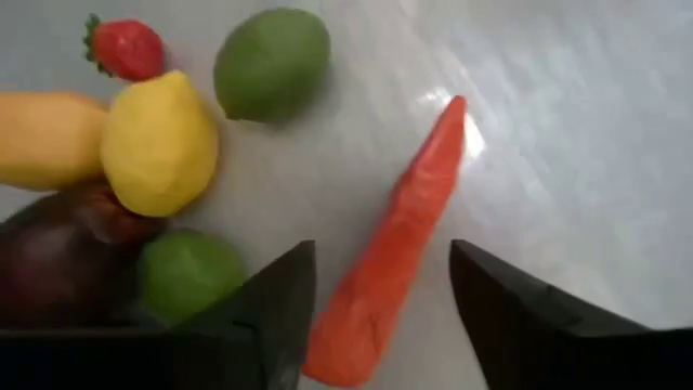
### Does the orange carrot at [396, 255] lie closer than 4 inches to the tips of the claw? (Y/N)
Y

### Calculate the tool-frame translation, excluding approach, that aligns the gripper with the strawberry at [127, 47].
left 4.8 inches / up 2.6 inches

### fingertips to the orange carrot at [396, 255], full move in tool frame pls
right 0.4 inches / down 0.8 inches / forward 1.5 inches

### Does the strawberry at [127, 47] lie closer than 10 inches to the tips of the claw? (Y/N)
Y

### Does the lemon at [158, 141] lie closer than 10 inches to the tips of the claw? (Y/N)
Y

